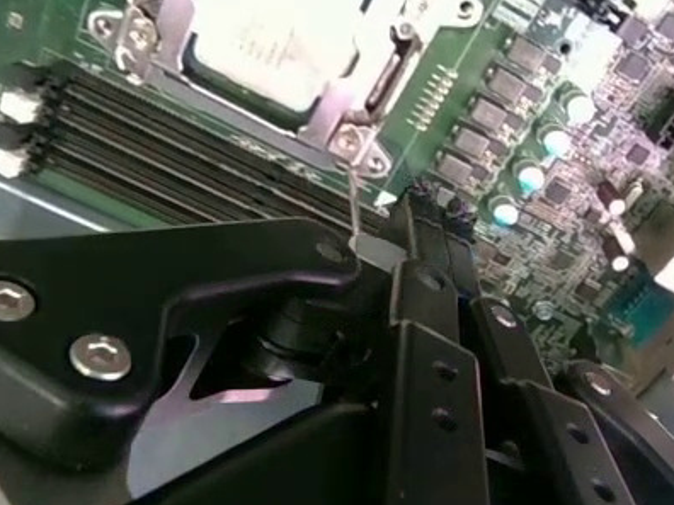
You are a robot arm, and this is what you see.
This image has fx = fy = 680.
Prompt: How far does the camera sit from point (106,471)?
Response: 7.3 centimetres

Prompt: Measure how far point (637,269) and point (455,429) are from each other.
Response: 18.1 centimetres

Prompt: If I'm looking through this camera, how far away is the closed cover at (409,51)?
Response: 20.3 centimetres

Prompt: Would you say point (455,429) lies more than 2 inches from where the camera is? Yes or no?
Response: yes

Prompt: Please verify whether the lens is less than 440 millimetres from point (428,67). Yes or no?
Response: yes

